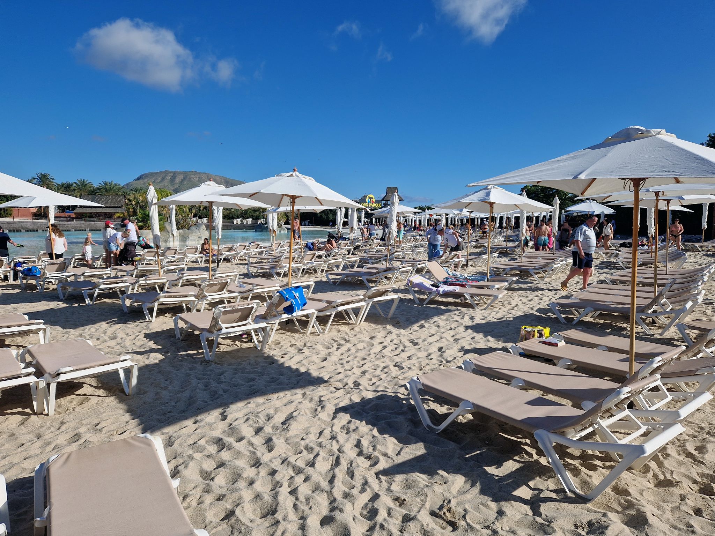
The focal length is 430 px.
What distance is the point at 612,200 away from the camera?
1041 centimetres

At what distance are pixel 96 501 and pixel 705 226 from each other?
2171 cm

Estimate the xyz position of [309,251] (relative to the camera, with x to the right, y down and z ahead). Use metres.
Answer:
(-1.44, -0.49, 12.91)

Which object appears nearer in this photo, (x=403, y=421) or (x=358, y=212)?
(x=403, y=421)

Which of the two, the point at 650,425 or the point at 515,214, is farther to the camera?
the point at 515,214

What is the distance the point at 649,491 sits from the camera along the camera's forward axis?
2.27m

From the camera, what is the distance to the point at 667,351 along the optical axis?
12.2ft

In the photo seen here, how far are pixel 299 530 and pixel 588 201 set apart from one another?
16.9 metres

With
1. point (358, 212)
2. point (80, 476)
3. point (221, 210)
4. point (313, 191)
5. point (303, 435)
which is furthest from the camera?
point (358, 212)

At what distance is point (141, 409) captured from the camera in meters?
3.40

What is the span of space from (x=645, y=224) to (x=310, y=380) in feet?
90.1

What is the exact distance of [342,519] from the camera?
2.08m

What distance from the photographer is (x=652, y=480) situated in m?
2.38

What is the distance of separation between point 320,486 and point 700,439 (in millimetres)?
2502

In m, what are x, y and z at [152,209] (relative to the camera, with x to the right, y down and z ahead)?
(-4.80, -1.37, 9.96)

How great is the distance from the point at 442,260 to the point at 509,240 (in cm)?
1437

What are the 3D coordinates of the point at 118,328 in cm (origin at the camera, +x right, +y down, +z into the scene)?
(-327, 83, 584)

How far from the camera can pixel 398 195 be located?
13.8m

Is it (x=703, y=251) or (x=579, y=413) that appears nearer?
(x=579, y=413)

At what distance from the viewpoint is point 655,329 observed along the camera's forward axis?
5.62 meters

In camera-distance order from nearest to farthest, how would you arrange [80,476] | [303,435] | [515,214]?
[80,476] < [303,435] < [515,214]

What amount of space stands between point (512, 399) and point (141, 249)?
1782cm

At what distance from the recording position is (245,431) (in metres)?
2.94
